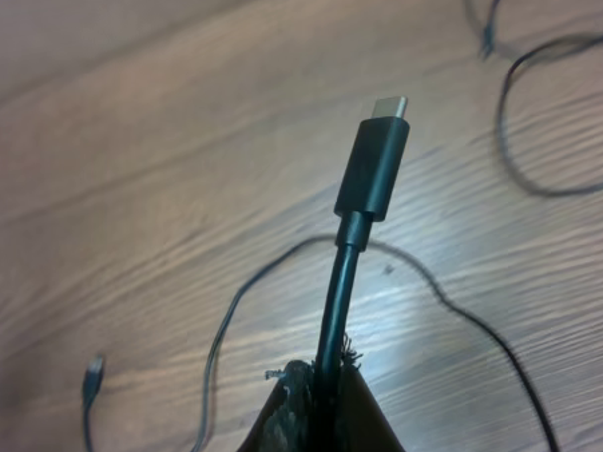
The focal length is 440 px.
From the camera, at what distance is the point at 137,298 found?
471 millimetres

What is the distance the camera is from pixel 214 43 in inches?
20.39

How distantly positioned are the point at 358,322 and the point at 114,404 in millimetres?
263

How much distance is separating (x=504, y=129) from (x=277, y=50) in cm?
26.4

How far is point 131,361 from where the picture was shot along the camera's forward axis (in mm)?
457

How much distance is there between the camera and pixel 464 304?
0.393 metres

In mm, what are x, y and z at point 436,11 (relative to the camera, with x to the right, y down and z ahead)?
(148, -234, 462)

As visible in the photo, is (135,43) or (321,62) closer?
(321,62)

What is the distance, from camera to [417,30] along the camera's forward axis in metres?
0.462

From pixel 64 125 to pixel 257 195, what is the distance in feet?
0.873

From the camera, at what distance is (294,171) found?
1.509ft

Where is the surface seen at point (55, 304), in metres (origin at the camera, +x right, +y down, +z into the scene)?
(-0.268, 0.086, 0.492)

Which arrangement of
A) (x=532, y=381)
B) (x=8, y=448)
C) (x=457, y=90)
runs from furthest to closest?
1. (x=8, y=448)
2. (x=457, y=90)
3. (x=532, y=381)

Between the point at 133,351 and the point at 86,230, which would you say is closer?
the point at 133,351

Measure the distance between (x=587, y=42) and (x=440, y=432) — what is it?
0.409 metres

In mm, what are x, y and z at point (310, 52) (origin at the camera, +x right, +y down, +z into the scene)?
(11, -194, 486)

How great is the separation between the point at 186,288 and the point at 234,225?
8.2 cm

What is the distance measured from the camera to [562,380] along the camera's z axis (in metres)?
0.361

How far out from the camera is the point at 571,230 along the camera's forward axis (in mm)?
384

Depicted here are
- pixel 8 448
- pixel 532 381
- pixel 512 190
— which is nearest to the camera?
pixel 532 381

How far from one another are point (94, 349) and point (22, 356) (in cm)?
8.6

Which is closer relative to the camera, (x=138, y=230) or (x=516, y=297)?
(x=516, y=297)

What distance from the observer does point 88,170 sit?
0.519 metres
